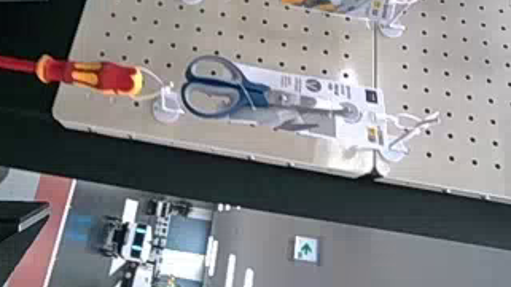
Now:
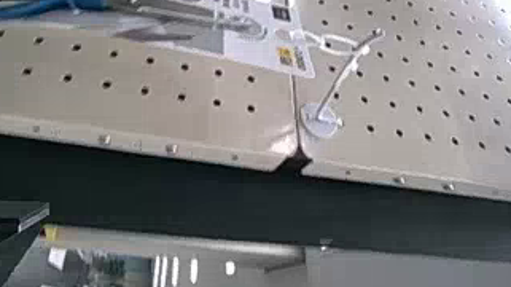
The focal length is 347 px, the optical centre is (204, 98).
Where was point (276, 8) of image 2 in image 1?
[368, 91]
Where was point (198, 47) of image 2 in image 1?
[322, 132]
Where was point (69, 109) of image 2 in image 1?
[232, 140]
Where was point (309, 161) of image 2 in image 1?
[380, 176]
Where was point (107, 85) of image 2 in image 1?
hidden
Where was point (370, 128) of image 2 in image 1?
[428, 154]
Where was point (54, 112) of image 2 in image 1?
[224, 142]
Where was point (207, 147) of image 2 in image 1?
[314, 165]
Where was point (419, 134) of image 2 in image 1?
[468, 160]
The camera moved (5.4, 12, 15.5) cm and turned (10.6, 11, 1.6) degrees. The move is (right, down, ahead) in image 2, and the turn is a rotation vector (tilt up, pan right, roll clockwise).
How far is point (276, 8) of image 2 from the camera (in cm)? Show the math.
Match in image 1: (368, 91)
Lens distortion: small
Without the rotation = (368, 91) rotated by (-10.6, -11, -1.6) degrees = (294, 151)
Shift in y = 151 - 8 = 143 px
Pixels from centre = 151 - 98 = 53 px
Depth = (focal length · move down - pixels from centre · move ahead) / shift = (347 · 12 - 53 · 15.5) / 143 = (4164 - 821.5) / 143 = 3342.5 / 143 = 23.4 cm
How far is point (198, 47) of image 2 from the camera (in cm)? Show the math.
Match in image 1: (322, 132)
Lens distortion: small
Without the rotation = (322, 132) rotated by (-10.6, -11, -1.6) degrees = (256, 193)
Shift in y = 193 - 47 = 146 px
Pixels from centre = 193 - 98 = 95 px
Depth = (focal length · move down - pixels from centre · move ahead) / shift = (347 · 12 - 95 · 15.5) / 146 = (4164 - 1472.5) / 146 = 2691.5 / 146 = 18.4 cm
